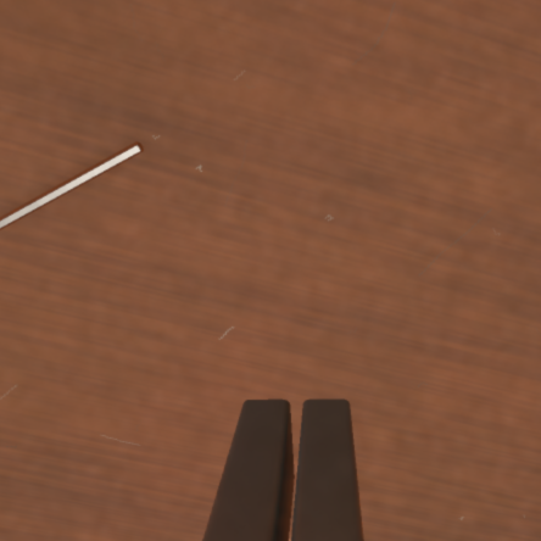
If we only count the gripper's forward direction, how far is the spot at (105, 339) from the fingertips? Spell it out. Eight centimetres
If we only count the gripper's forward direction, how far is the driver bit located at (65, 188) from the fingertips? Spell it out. Eight centimetres
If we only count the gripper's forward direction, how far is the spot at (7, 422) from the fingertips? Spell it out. Eight centimetres
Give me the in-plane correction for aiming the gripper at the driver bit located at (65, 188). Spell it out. Left: seven centimetres; up: two centimetres
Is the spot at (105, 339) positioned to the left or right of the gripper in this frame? Left
